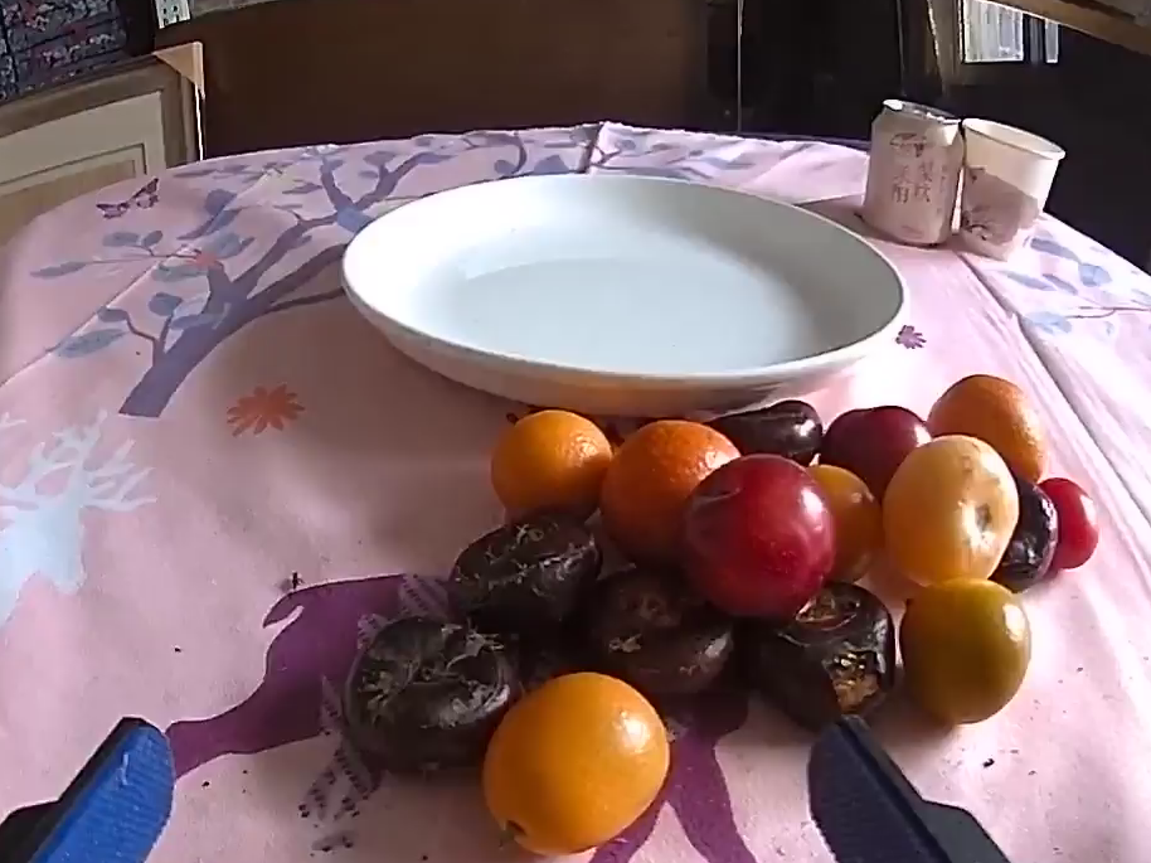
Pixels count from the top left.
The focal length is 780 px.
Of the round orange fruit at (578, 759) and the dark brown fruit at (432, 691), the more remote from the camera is the dark brown fruit.
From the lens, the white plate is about fourteen inches away.
